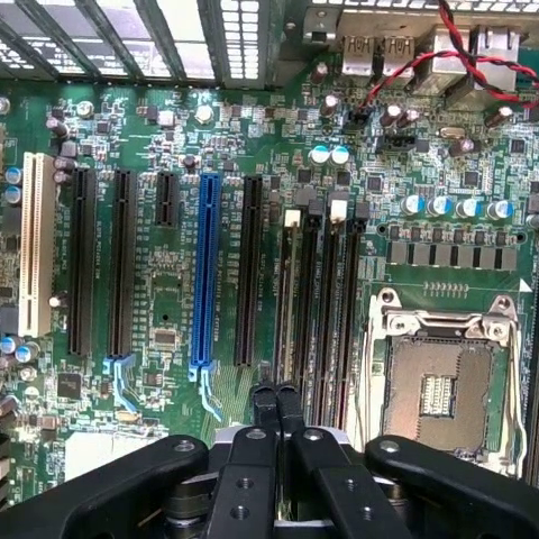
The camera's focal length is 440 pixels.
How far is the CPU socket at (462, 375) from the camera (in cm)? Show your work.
Real span: about 7.9 cm
Edge pixels: (362, 356), (519, 387)
Apparent span = sqrt((519 - 362)^2 + (387 - 356)^2) = 160 px
Distance = focal length * real span / apparent span = 440 * 7.9 / 160 = 21.7 cm
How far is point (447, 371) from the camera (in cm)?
21.2
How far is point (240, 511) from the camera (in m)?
0.08
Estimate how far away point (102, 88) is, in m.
0.21
